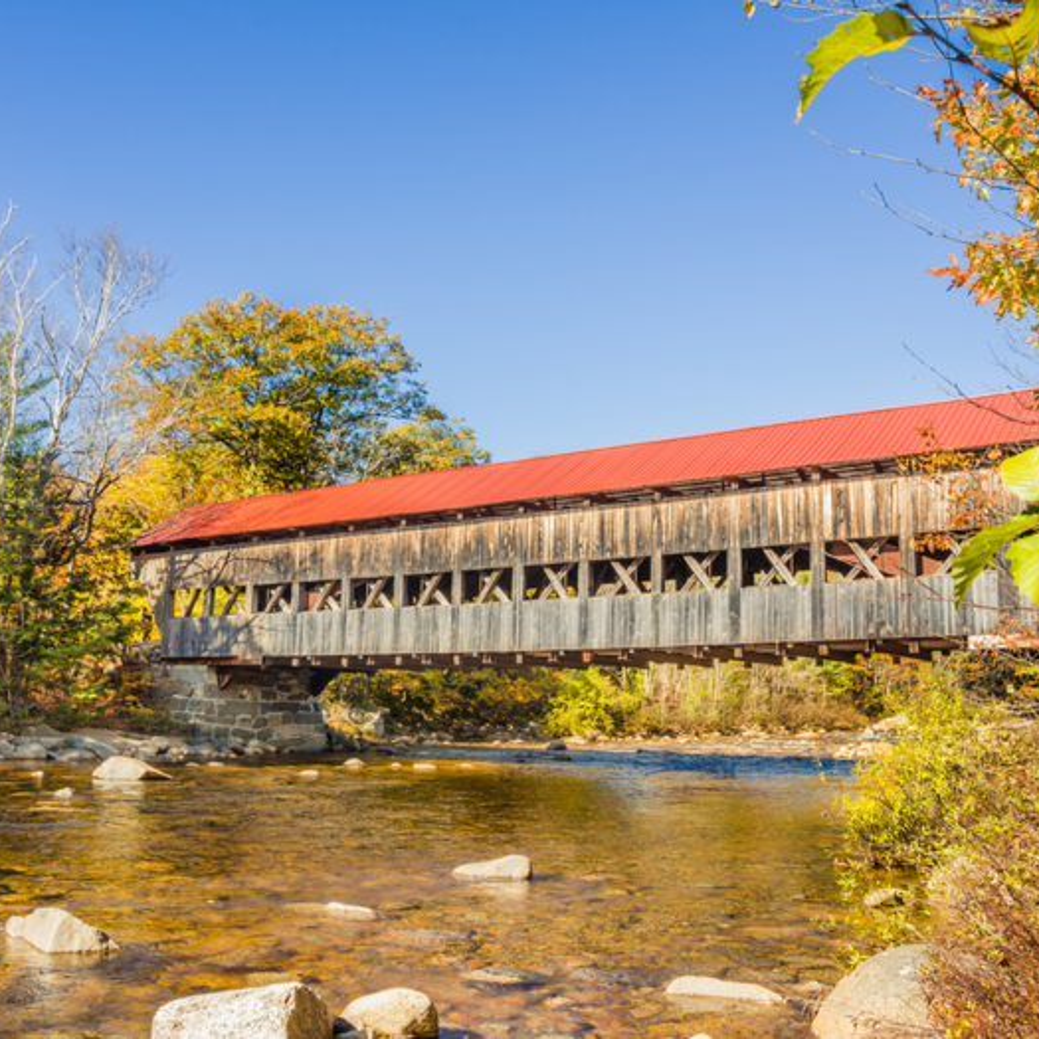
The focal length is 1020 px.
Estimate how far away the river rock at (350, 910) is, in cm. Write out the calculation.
Edges: (323, 906), (377, 915)
Actual size ≈ 33.6 cm
Size in the image = √((377 − 323)² + (915 − 906)²) = 55 px
Depth = focal length × actual size ÷ size in the image = 1020 × 33.6 ÷ 55 = 623.1 cm
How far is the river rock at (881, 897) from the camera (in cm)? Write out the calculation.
Edges: (862, 900), (906, 894)
Actual size ≈ 27.0 cm
Size in the image = √((906 − 862)² + (900 − 894)²) = 44 px
Depth = focal length × actual size ÷ size in the image = 1020 × 27.0 ÷ 44 = 625.9 cm
